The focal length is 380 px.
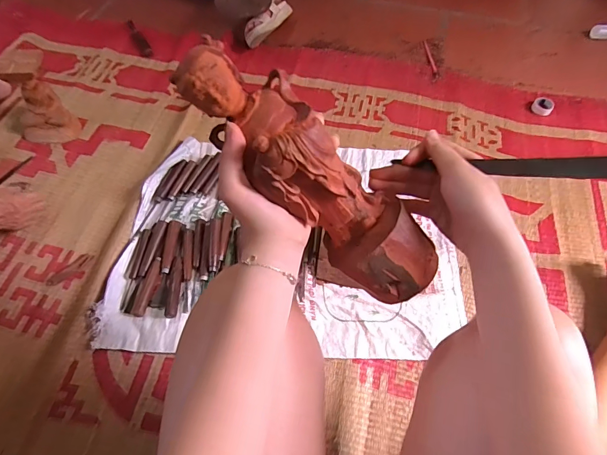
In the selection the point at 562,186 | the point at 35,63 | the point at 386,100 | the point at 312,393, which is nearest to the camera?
the point at 312,393

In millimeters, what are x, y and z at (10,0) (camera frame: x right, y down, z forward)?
(-877, -679, 1139)

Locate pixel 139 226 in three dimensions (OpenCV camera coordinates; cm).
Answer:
(-33.7, -0.2, 78.0)

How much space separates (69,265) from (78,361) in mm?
193

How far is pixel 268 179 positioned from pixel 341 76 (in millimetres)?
822

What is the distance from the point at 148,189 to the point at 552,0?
133.8 centimetres

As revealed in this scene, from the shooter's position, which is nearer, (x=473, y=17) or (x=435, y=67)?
(x=435, y=67)

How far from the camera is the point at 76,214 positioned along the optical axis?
80.5cm

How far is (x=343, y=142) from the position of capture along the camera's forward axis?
0.910m

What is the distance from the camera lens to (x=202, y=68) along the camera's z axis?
0.882ft

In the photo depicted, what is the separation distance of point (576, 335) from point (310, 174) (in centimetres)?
28.1

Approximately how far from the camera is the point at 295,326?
0.370m

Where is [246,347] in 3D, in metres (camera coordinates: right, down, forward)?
(-0.046, 0.098, 0.308)

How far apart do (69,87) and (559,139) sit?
124.4cm

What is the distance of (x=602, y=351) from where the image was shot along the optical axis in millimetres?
638

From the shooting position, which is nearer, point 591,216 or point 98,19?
point 591,216

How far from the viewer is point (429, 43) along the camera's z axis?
1.097 metres

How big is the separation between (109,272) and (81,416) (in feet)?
0.807

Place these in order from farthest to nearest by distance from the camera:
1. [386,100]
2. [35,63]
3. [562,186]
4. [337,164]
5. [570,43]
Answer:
[570,43] > [386,100] > [562,186] > [35,63] > [337,164]

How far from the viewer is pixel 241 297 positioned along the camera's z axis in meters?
0.310

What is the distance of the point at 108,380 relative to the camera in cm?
64.5

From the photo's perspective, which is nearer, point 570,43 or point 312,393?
point 312,393

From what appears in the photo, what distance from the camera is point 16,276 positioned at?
2.419 ft
